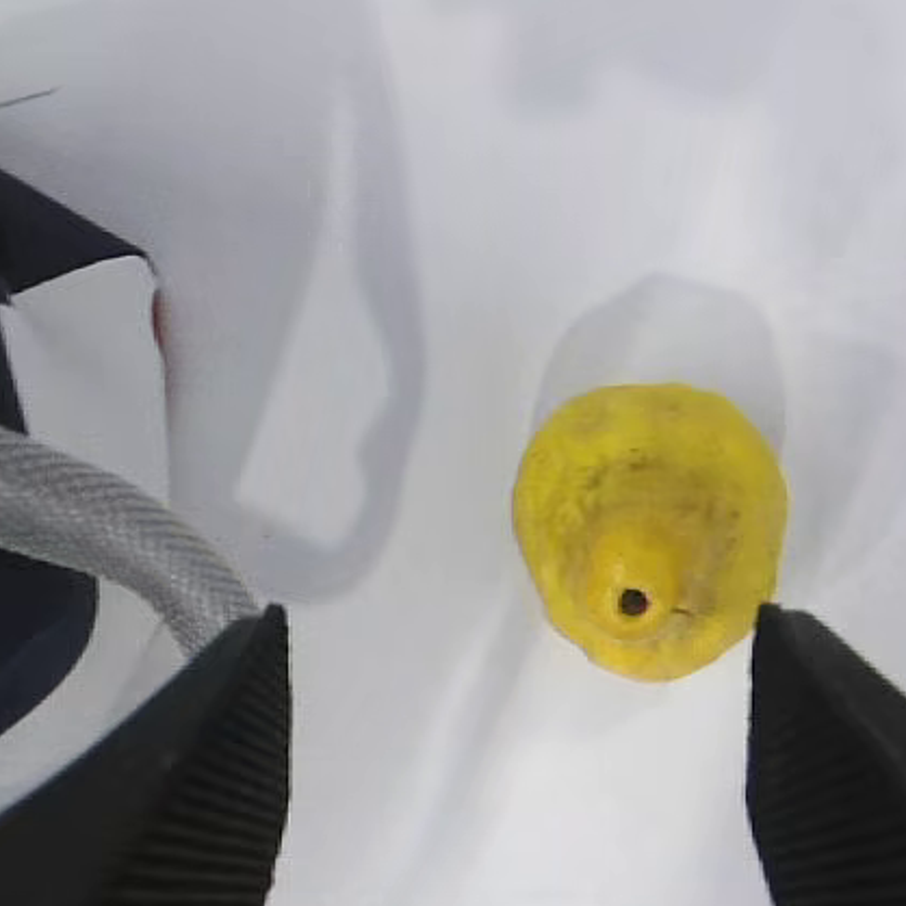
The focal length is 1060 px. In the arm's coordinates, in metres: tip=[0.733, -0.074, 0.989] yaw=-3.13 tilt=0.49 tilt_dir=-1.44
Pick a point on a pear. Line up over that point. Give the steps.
Pear: pixel (649, 529)
Going straight down, the gripper lands at: (536, 604)
Gap right in the picture: about 0.023 m
Gap up in the picture: about 0.018 m
Picture right, in the arm's axes = (cos(yaw), sin(yaw)) = (cos(-3.13), sin(-3.13)) = (-1.000, -0.012)
Picture up, in the arm's axes = (-sin(yaw), cos(yaw)) = (0.012, -1.000)
Move = gap right * picture right + gap up * picture up = 0.023 * (-1.000, -0.012) + 0.018 * (0.012, -1.000) = (-0.023, -0.018) m
Target = tip + move = (0.733, -0.074) + (-0.023, -0.018) = (0.710, -0.092) m
Distance to move = sqrt((-0.023)^2 + (-0.018)^2) = 0.029 m
Lined up before moving (within 0.02 m)? 0.029 >= 0.02, so no
